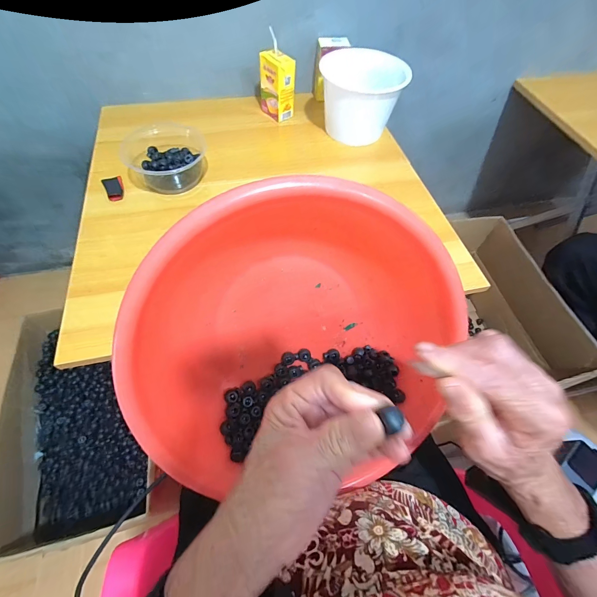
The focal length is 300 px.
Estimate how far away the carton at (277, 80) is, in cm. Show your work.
Endpoints: (272, 27), (274, 120)
True size ≈ 18.9 cm
Size in the image = √((274 − 272)² + (120 − 27)²) = 93 px
Distance from the camera = focal length × true size ÷ size in the image = 300 × 18.9 ÷ 93 = 61.0 cm
